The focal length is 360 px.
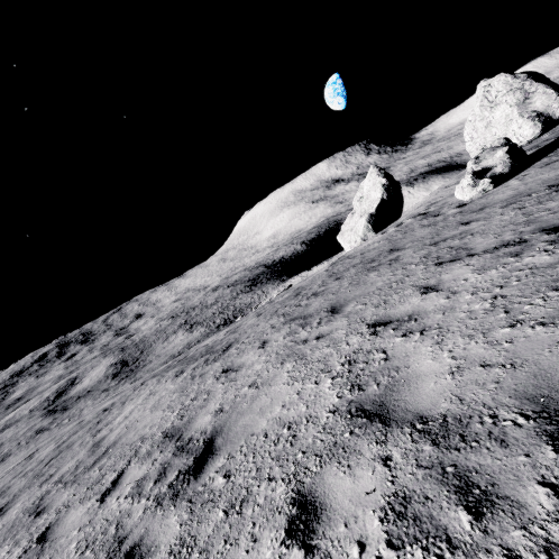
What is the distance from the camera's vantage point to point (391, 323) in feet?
17.4

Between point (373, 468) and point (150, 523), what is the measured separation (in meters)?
2.65

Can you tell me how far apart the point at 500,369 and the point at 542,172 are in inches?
371

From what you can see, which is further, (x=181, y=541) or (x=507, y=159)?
(x=507, y=159)

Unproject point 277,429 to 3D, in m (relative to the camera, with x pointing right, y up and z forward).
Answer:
(-0.03, -1.78, 4.27)

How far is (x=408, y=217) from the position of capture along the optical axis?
1735cm

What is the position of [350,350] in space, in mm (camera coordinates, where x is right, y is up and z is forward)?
(1013, -1028, 5205)

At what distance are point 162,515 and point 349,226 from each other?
31292 mm

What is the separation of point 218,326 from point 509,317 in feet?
245

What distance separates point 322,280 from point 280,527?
1098cm

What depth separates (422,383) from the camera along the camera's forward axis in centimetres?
349

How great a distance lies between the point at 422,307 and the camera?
5247 mm

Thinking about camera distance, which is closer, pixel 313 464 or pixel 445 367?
pixel 313 464

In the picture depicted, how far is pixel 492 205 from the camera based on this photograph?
9295 millimetres

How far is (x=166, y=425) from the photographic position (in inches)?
272

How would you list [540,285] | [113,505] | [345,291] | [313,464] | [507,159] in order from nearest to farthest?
[313,464]
[540,285]
[113,505]
[345,291]
[507,159]

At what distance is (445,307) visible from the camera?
4.83m

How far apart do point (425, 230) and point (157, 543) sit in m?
10.4

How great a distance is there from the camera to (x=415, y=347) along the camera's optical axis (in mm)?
4216

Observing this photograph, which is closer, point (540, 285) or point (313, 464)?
point (313, 464)

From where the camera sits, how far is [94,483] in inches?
241

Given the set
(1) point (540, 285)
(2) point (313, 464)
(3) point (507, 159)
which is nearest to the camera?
(2) point (313, 464)

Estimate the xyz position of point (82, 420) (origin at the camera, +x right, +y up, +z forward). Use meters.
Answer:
(-9.01, -6.45, 16.18)
